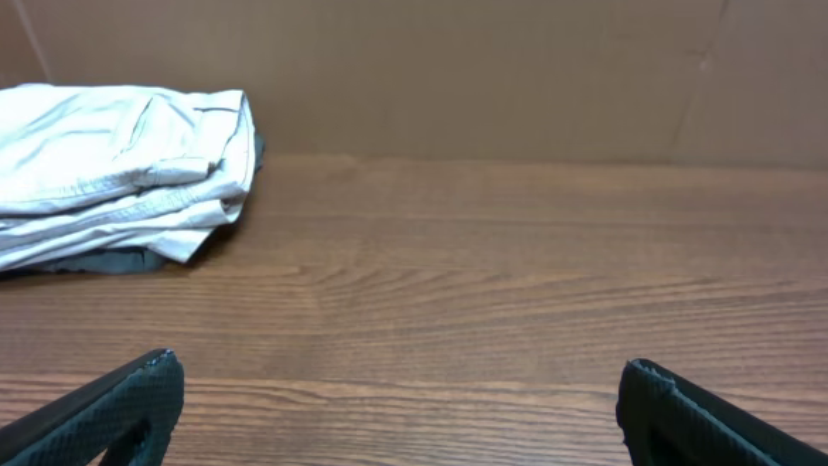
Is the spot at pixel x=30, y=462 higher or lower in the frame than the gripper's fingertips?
lower
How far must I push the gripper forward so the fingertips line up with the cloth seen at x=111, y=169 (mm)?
284 millimetres
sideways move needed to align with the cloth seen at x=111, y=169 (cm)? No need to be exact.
24 centimetres left
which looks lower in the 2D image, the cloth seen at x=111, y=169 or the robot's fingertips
the robot's fingertips
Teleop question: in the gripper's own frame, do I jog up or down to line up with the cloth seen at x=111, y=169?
down
